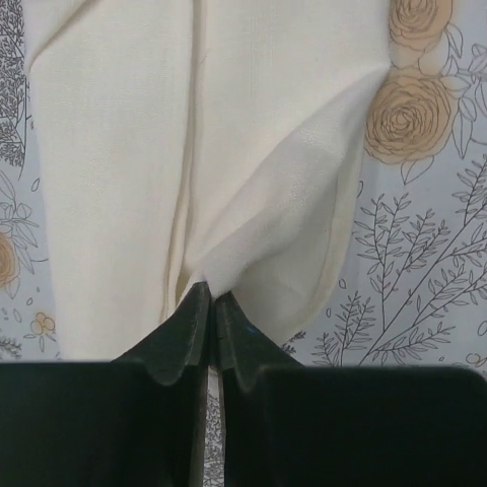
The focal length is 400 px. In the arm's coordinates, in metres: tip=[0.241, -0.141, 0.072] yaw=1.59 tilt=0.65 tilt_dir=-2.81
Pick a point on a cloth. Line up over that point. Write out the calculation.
Cloth: at (207, 121)
Spot straight below the gripper: (240, 254)
Offset right in the picture ≈ -0.016 m
Offset up in the picture ≈ 0.064 m
Picture right, in the arm's axes = (cos(yaw), sin(yaw)) = (cos(1.59), sin(1.59)) = (-0.019, 1.000)
Picture up, in the arm's axes = (-sin(yaw), cos(yaw)) = (-1.000, -0.019)
Move = offset right × picture right + offset up × picture up = -0.016 × (-0.019, 1.000) + 0.064 × (-1.000, -0.019) = (-0.064, -0.017) m
Target = tip + move = (0.241, -0.141) + (-0.064, -0.017) = (0.177, -0.158) m
Length of the move = √((-0.064)² + (-0.017)²) = 0.066 m
Lined up already (within 0.02 m)? 0.066 ≥ 0.02, so no
